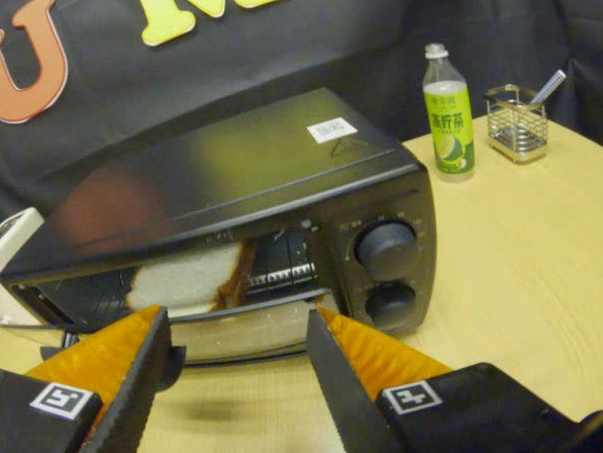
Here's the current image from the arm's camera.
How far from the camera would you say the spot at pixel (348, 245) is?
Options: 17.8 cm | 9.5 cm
17.8 cm
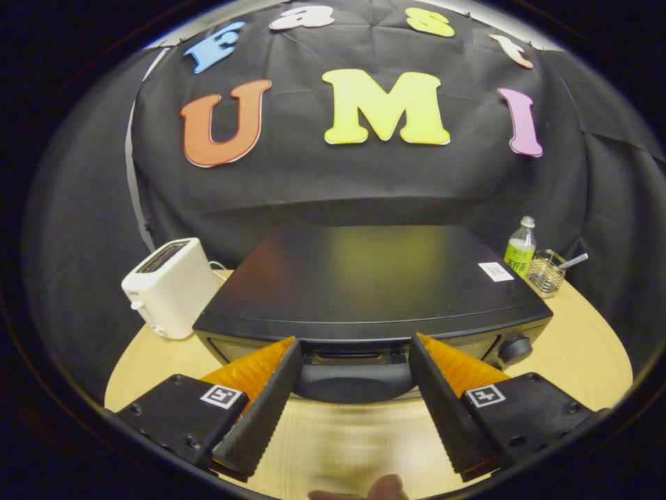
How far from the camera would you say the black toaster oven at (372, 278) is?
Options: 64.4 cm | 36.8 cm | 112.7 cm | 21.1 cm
21.1 cm
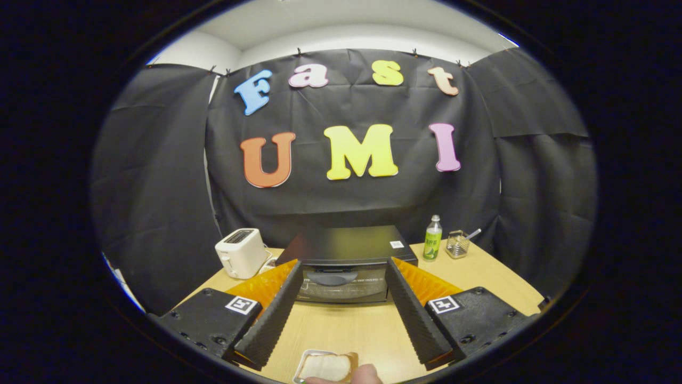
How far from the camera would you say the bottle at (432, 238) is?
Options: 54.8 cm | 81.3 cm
54.8 cm
